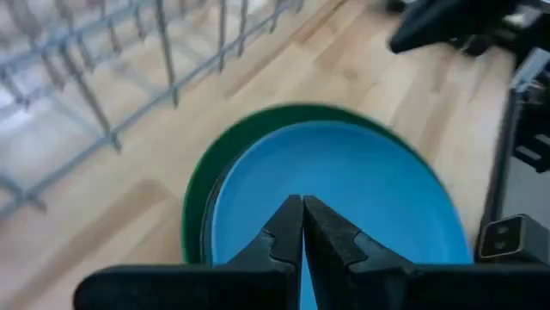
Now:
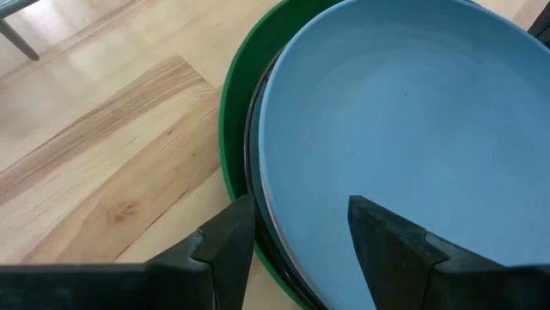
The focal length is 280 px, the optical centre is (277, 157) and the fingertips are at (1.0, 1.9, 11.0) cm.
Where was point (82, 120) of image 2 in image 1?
[73, 240]
